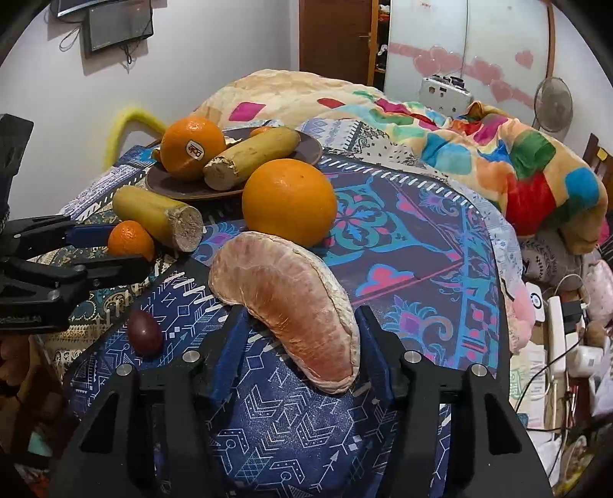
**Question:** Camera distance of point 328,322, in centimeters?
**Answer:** Estimated at 10.0 cm.

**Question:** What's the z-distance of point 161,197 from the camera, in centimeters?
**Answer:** Approximately 15.1 cm.

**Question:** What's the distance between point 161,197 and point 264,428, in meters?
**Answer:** About 0.162 m apart.

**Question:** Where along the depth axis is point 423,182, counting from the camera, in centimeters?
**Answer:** Point 423,182 sits about 21.6 cm away.

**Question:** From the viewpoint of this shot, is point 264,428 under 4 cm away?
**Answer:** no

